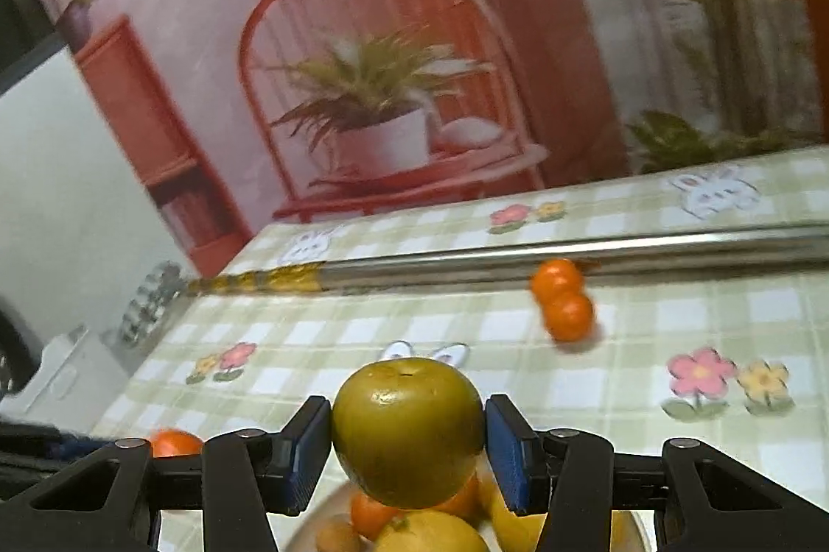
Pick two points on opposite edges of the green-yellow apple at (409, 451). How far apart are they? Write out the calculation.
True span ≈ 4.0 cm
Edge pixels: (403, 357), (413, 509)
Span in pixels = √((413 - 403)² + (509 - 357)²) = 152 px
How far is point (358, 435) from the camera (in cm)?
13.2
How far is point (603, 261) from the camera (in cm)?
39.3
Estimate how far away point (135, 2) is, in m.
0.745
